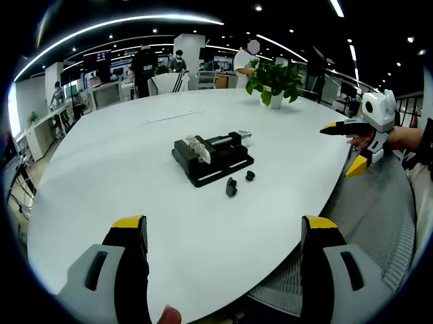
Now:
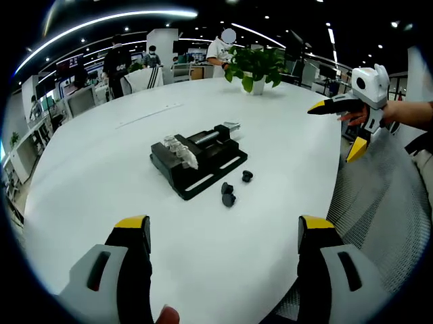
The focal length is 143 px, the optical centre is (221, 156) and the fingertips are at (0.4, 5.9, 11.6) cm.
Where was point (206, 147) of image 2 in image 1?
[219, 148]
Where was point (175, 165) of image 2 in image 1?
[192, 158]
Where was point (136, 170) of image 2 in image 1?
[156, 161]
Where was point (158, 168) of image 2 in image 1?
[178, 160]
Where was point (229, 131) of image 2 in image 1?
[241, 138]
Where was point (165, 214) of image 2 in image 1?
[177, 199]
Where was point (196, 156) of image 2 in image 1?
[210, 153]
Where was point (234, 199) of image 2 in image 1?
[235, 191]
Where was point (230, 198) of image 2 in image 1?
[232, 189]
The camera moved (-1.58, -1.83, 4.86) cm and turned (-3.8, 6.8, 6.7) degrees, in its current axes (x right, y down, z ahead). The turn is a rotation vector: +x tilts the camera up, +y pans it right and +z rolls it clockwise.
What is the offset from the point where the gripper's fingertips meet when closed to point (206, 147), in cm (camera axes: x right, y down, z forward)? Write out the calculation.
In image 1: (219, 148)
Lens distortion: small
Without the rotation = (219, 148) rotated by (3.8, -6.8, -6.7) degrees = (200, 140)
Disparity in y = 140 - 147 = -7 px, too small to triangulate
Depth ~ 26.7 cm
Right of the camera ~ -2.9 cm
Down from the camera ~ -1.8 cm
Offset = (right, down, depth) - fingertips = (-2.9, -1.8, 26.7) - (0.4, 5.9, 11.6) = (-3.3, -7.7, 15.1) cm
Between the fingers? no
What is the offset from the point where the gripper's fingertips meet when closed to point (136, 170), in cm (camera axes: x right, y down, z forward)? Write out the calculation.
In image 1: (156, 161)
Lens distortion: too large to triangulate
Depth ~ 24.1 cm
Right of the camera ~ -16.5 cm
Down from the camera ~ 2.6 cm
Offset = (right, down, depth) - fingertips = (-16.5, 2.6, 24.1) - (0.4, 5.9, 11.6) = (-16.9, -3.3, 12.5) cm
Between the fingers? no
